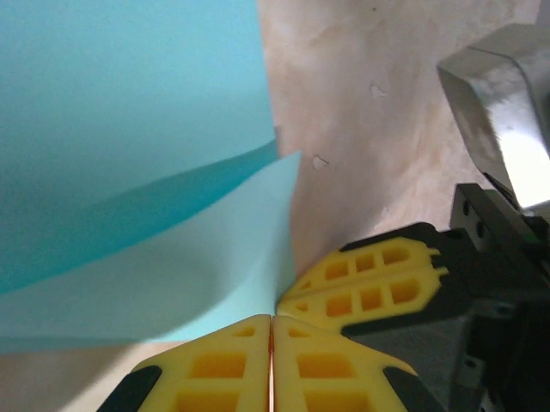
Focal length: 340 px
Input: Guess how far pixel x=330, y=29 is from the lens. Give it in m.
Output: 0.123 meters or so.
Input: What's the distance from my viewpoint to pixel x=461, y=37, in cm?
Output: Depth: 23.3 centimeters.
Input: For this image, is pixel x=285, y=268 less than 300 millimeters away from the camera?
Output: Yes.
